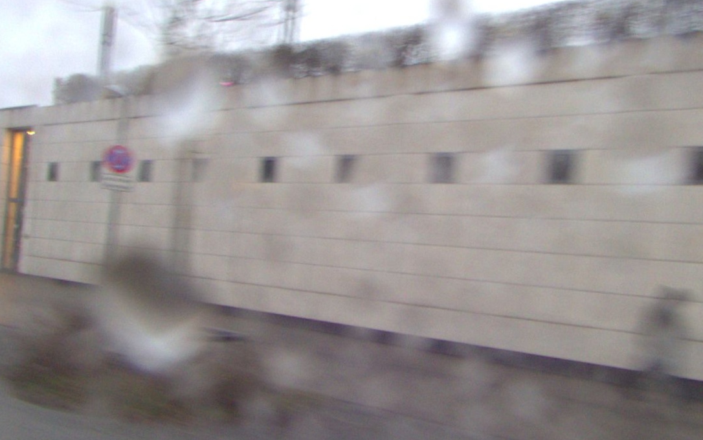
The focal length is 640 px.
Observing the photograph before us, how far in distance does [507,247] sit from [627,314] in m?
2.48

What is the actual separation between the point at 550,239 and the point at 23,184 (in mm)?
19127

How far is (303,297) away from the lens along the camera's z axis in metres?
14.7

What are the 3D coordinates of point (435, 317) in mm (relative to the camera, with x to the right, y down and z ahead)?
(1683, 1884, 12603)

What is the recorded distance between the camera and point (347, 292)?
45.9 ft

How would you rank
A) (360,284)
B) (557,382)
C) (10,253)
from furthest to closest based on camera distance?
1. (10,253)
2. (360,284)
3. (557,382)

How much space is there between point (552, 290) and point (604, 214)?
1556 mm

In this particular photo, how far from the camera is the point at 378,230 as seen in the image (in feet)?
44.9

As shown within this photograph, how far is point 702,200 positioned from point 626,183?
48.2 inches

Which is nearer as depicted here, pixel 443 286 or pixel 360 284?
pixel 443 286

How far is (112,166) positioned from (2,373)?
746cm

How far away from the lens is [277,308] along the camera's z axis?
15123 mm

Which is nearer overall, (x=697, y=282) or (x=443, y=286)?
(x=697, y=282)

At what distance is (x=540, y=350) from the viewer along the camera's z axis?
11.2m

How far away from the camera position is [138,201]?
18794 millimetres

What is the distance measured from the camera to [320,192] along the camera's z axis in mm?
14821

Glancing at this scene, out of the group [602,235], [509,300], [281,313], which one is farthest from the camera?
[281,313]

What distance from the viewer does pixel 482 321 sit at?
12.0 meters

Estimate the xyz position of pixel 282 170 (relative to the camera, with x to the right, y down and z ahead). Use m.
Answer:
(-1.62, -1.12, 15.60)

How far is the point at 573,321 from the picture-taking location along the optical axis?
11.0m

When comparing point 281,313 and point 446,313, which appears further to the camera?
point 281,313

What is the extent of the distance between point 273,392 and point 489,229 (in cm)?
698

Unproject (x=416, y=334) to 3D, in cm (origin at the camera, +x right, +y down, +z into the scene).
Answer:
(134, 223, 1279)
